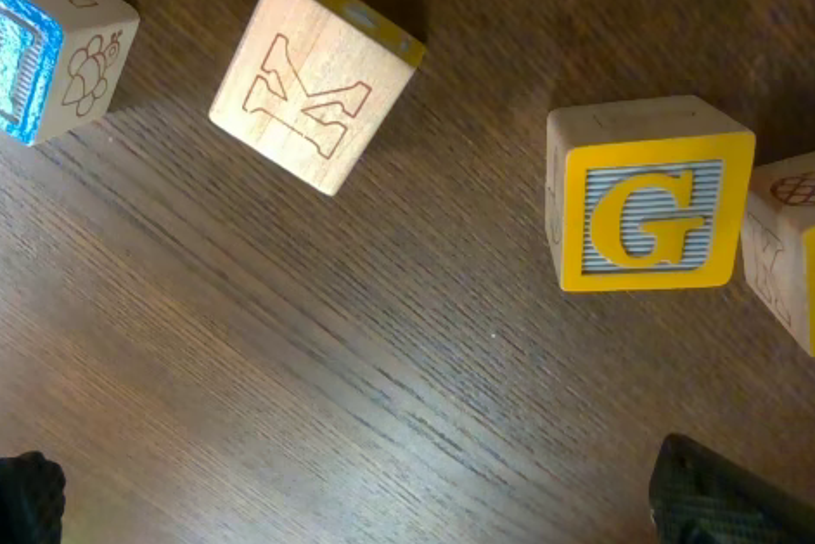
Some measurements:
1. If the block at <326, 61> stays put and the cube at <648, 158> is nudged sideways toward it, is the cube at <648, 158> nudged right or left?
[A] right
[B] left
B
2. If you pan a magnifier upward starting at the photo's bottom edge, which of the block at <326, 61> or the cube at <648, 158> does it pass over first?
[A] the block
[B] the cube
B
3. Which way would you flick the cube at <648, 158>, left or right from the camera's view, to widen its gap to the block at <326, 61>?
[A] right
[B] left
A
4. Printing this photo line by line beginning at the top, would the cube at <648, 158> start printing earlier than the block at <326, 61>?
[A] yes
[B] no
B
